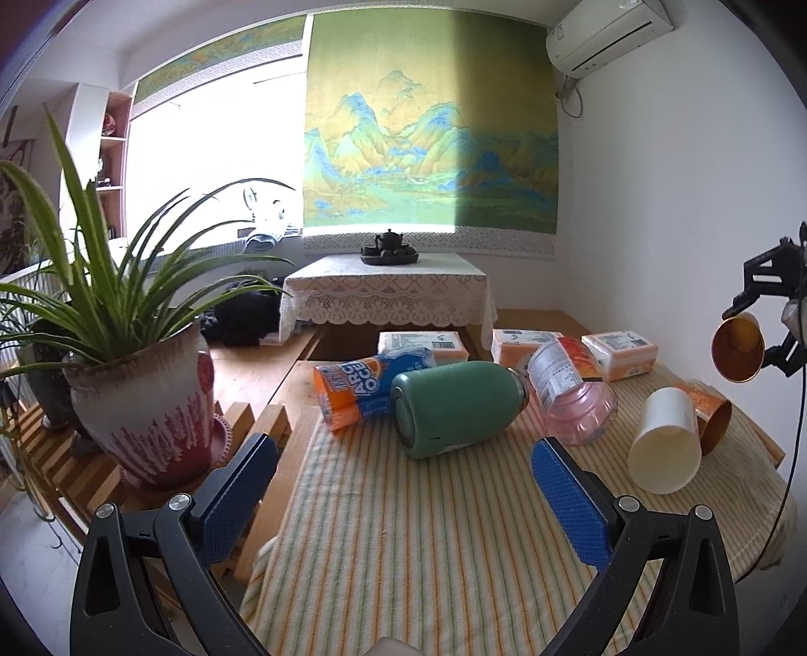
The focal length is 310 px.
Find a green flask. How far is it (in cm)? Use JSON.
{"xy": [455, 406], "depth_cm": 24.8}
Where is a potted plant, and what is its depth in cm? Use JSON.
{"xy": [138, 365], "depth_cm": 16.3}
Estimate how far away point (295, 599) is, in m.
0.14
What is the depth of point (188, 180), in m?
1.88
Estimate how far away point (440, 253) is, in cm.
158.5
